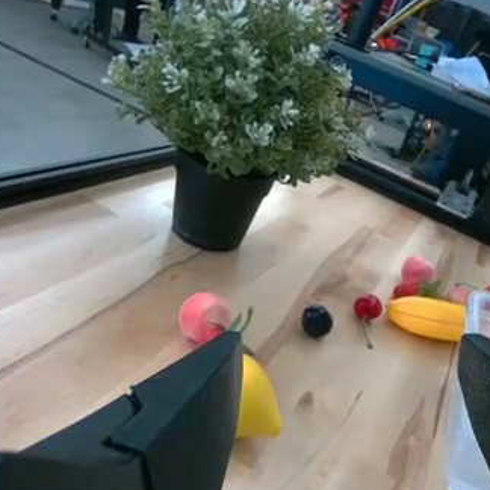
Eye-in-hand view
The distance between the camera and the banana @ (425, 318) comes out to 43.4 centimetres.
With respect to the gripper tips, the lateral displacement of the banana @ (425, 318) is 9.3 centimetres to the right.
